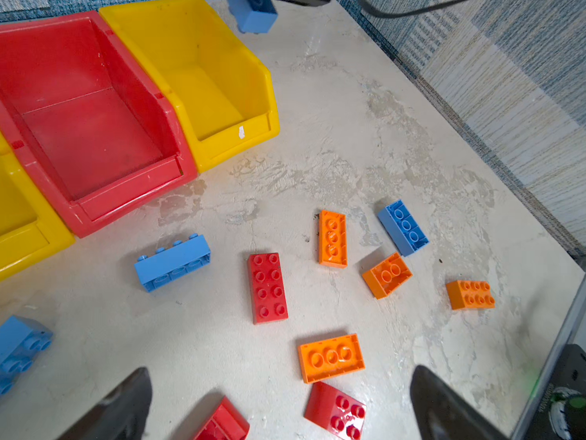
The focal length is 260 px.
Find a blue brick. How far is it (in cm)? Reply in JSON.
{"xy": [176, 261], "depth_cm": 23.4}
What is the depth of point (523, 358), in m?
0.330
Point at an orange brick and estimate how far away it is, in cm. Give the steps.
Position in the image: (468, 292)
Opposite edges: (449, 295), (490, 293)
Size in the image = √((490 - 449)² + (295 - 293)²) = 41 px
Physical size ≈ 5.2 cm
Distance = focal length × physical size / size in the image = 260 × 5.2 / 41 = 33.0 cm
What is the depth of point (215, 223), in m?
0.291
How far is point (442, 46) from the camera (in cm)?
49.3
